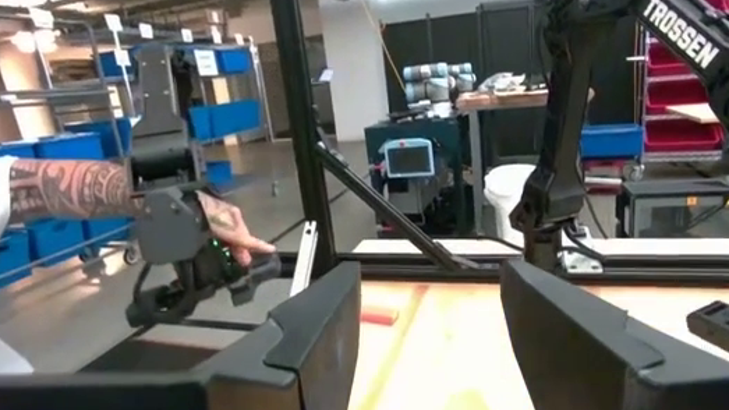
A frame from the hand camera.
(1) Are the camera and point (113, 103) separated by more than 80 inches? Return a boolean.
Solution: true
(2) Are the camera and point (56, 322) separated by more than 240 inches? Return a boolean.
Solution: false
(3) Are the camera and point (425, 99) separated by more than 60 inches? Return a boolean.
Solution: true
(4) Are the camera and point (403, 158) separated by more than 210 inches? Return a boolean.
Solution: false
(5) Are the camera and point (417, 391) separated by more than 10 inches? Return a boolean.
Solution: true
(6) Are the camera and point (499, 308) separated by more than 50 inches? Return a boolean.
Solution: false
